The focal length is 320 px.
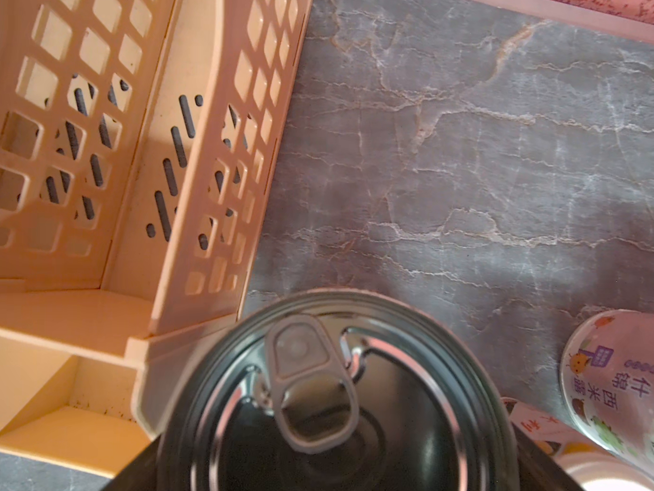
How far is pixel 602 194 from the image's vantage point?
0.189m

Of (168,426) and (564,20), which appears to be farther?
(564,20)

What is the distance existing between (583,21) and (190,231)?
0.269 meters

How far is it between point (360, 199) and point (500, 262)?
9.1cm

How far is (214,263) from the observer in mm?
138

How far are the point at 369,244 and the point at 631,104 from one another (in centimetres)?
18.5

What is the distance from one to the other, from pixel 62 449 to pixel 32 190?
4.19 inches

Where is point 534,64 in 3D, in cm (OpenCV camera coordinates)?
(13.2, -10.7, 20.0)

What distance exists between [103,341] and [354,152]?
152 mm

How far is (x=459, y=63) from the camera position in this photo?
20.1cm

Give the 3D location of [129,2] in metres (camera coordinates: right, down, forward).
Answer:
(-0.100, -0.115, 0.168)

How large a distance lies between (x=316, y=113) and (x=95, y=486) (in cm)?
23.9

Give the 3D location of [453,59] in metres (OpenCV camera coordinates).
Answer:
(0.080, -0.110, 0.202)

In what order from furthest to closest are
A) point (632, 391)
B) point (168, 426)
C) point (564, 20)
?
point (564, 20)
point (632, 391)
point (168, 426)

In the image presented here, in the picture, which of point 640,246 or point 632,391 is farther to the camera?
point 640,246

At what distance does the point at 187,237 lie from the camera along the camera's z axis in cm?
10.8

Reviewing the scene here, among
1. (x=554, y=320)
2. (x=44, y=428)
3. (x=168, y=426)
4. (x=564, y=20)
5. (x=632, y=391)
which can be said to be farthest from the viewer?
(x=564, y=20)

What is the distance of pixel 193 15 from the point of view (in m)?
0.206

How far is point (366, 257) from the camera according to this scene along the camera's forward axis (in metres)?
0.190

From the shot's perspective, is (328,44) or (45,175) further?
(328,44)

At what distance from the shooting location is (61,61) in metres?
0.141

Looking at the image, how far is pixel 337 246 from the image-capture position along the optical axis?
0.628 feet

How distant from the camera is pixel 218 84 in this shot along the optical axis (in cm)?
11.1
